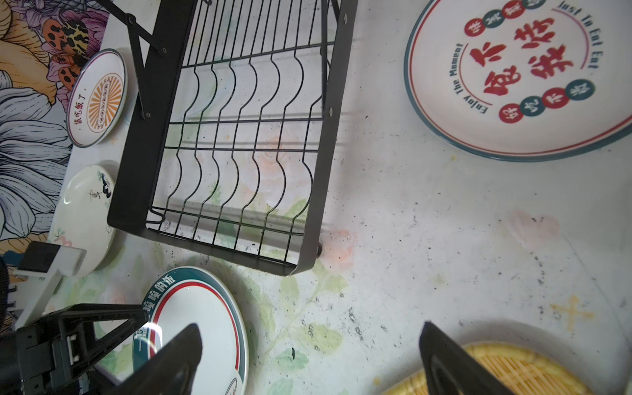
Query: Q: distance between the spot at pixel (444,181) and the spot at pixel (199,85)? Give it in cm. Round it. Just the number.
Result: 39
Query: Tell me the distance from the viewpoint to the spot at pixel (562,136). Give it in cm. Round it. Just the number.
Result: 19
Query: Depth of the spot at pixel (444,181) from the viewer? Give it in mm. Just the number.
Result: 223
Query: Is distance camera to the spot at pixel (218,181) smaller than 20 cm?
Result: no
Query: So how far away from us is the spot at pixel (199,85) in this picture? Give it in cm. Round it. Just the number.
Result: 36
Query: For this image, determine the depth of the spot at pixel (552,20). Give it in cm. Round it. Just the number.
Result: 20
